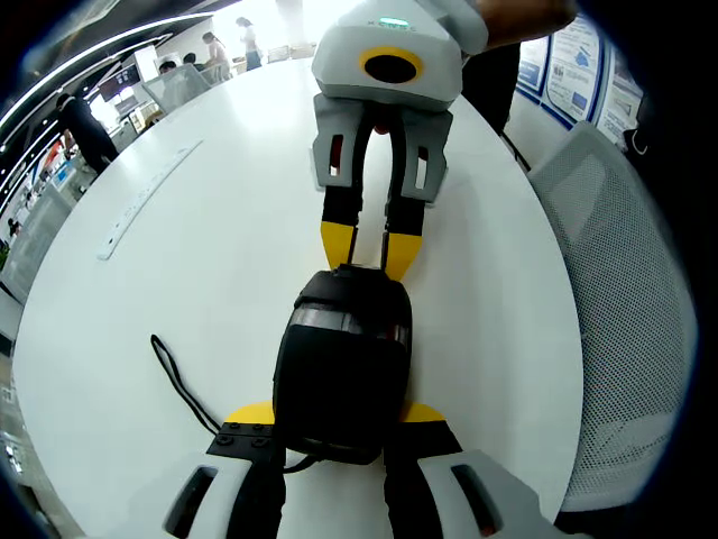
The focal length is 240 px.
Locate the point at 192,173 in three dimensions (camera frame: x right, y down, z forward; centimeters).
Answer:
(-24.0, -17.2, 28.3)

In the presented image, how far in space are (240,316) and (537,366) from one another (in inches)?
9.56

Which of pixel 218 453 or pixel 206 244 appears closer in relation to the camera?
pixel 218 453

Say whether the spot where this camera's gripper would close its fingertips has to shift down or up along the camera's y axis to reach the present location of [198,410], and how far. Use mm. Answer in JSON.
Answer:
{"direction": "down", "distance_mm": 34}

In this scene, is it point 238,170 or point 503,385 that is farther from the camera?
point 238,170

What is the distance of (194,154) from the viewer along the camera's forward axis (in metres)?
0.320

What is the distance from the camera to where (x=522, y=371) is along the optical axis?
0.139 m

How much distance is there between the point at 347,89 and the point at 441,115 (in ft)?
0.202

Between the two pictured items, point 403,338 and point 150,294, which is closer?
point 403,338

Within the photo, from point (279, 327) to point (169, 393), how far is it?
0.113 m

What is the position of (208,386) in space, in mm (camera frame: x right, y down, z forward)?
(-103, 75, 143)

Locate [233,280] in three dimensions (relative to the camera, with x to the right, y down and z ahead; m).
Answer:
(-0.096, -0.004, 0.186)

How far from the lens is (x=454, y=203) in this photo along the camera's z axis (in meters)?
0.223

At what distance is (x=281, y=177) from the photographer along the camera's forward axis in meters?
0.251

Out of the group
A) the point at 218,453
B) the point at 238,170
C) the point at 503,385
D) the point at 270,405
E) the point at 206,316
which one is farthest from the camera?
the point at 238,170

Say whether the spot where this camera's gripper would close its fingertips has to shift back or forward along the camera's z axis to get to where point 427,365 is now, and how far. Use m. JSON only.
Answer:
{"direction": "forward", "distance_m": 0.033}

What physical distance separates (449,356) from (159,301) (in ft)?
0.839

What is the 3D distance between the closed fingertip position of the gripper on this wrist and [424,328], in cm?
7.4

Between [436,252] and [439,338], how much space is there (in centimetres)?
7.6

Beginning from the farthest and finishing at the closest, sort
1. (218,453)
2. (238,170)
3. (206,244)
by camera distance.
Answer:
(238,170) → (206,244) → (218,453)

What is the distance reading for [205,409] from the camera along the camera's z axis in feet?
0.440

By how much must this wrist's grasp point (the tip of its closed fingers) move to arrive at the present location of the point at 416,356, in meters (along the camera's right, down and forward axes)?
(0.044, -0.010, 0.036)

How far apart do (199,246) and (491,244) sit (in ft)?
0.950

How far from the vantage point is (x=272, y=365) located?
0.152 metres

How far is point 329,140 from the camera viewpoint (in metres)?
0.130

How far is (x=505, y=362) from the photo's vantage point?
14.4 centimetres

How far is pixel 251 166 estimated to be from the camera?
0.270 metres
